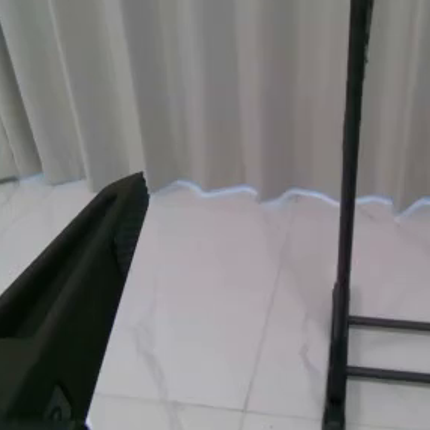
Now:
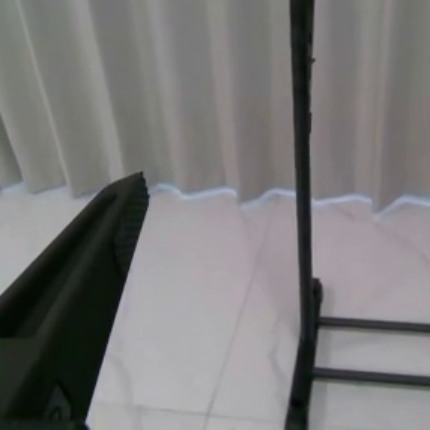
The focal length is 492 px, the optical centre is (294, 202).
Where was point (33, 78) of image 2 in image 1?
[59, 70]
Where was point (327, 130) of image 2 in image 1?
hidden
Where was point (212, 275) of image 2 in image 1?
[238, 272]
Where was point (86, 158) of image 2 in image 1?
[107, 152]
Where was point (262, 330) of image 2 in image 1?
[292, 327]
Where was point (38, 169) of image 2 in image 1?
[58, 161]
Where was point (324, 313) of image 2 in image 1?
[352, 312]
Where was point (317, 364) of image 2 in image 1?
[350, 363]
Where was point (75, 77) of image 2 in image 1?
[102, 70]
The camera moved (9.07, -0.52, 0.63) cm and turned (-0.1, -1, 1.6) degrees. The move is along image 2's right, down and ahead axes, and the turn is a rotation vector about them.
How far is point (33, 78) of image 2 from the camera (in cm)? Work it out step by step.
Match in image 1: (59, 70)
Lens distortion: small
Corrected for the turn = (59, 70) rotated by (0.1, 1, -1.6) degrees = (66, 77)
Disparity in x = 66 − 33 = 33 px
Pixels from centre = 66 − 294 = -228 px
Depth = (focal length × move right − pixels from centre × move ahead) ÷ disparity = (492 × 9.07 − (-228) × 0.63) ÷ 33 = (4462.44 − (-143.64)) ÷ 33 = 4606.08 ÷ 33 = 139.6 cm
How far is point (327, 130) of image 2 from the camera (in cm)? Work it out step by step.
Match in image 1: hidden, so can't triangulate
Depth ≈ 141.2 cm
